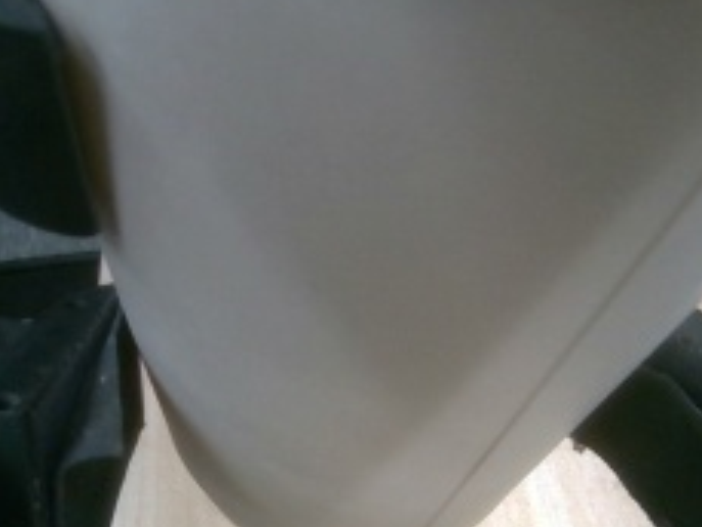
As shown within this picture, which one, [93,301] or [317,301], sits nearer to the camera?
[317,301]

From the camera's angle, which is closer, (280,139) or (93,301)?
(280,139)

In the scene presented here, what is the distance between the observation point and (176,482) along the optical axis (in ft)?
0.53

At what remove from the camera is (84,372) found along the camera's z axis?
76 millimetres

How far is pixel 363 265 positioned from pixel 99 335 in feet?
0.15

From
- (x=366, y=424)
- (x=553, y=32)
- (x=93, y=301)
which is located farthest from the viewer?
(x=93, y=301)

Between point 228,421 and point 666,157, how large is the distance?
0.05 meters

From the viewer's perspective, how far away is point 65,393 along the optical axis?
0.07 meters

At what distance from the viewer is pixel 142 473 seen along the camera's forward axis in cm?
16.1

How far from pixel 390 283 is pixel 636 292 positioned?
0.064 feet

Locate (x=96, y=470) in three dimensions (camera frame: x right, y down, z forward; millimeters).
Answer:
(-28, 23, 70)

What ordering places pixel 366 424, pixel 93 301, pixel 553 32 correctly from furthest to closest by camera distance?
pixel 93 301
pixel 366 424
pixel 553 32

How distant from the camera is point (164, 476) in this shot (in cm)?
16.1

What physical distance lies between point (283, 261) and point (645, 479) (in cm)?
6.2

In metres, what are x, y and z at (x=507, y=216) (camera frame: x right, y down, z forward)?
(0.010, -0.003, 0.044)

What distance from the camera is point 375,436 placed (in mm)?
67

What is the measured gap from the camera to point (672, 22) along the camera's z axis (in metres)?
0.04

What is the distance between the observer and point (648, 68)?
0.121ft

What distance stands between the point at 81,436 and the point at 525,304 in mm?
50

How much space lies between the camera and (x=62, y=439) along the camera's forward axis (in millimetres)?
69

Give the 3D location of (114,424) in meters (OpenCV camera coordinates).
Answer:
(-0.027, 0.018, 0.074)

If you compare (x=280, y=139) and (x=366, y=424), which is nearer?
(x=280, y=139)

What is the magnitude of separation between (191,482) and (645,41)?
151 millimetres
